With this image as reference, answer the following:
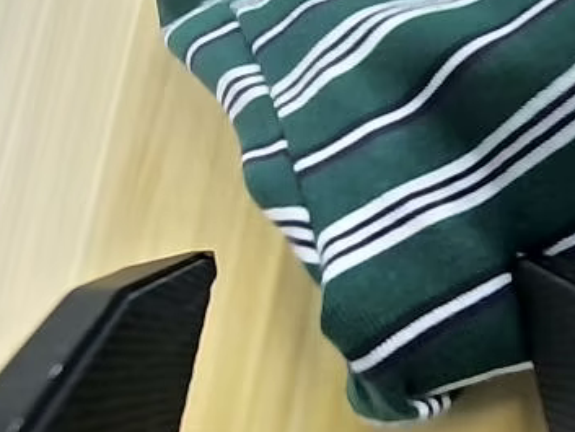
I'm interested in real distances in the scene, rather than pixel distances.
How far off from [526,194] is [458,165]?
0.044 feet

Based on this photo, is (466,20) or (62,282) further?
(62,282)

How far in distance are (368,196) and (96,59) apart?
0.600 ft

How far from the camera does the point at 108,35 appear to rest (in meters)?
0.23

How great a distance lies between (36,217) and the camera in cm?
25.1

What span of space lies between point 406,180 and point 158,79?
0.13 meters

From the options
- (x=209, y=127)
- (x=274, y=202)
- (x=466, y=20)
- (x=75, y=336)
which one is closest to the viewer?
(x=75, y=336)

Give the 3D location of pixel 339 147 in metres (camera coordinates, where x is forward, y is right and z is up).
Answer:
(0.100, 0.011, 0.014)

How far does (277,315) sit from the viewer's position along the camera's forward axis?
0.13 m

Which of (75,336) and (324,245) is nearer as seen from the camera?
(75,336)

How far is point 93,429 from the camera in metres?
0.06

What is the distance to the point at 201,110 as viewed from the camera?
174 millimetres

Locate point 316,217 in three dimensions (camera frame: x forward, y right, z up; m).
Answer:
(0.099, 0.006, 0.000)

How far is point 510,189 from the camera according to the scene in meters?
0.08

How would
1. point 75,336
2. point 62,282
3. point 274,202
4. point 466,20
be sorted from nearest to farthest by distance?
point 75,336
point 466,20
point 274,202
point 62,282

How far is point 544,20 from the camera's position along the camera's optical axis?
0.08 meters

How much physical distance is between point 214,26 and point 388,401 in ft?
0.37

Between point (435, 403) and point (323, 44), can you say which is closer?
point (435, 403)

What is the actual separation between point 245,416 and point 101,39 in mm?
179

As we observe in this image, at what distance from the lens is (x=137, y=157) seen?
7.74 inches

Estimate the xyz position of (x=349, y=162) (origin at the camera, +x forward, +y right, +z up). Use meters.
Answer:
(0.097, 0.012, 0.011)

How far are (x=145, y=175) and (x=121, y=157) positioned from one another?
0.066 feet

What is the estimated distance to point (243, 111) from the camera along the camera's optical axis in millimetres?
126
